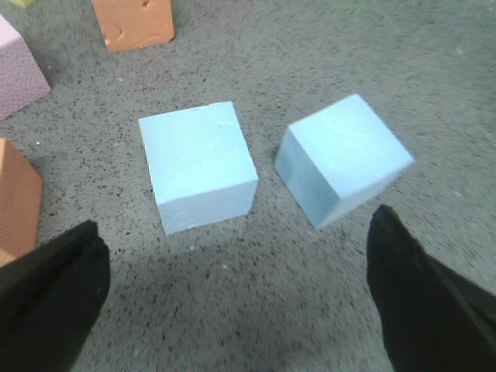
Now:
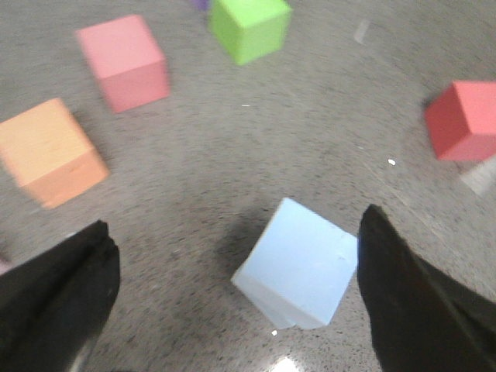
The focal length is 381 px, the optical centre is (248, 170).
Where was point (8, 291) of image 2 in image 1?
on the gripper
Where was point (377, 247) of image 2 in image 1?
on the gripper
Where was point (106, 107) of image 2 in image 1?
out of view
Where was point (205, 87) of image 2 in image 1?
out of view
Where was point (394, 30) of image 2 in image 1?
out of view
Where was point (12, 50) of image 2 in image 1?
out of view
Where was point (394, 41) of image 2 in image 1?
out of view
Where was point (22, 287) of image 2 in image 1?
on the gripper
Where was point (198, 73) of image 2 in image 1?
out of view
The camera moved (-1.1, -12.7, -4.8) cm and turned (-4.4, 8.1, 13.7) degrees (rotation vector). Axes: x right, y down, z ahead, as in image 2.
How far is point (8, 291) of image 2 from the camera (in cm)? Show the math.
Same point in image 1: it moves with the camera, so can't triangulate
Estimated depth ≈ 6.7 cm
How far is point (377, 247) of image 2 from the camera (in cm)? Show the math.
Same point in image 1: it moves with the camera, so can't triangulate
Estimated depth ≈ 9.8 cm
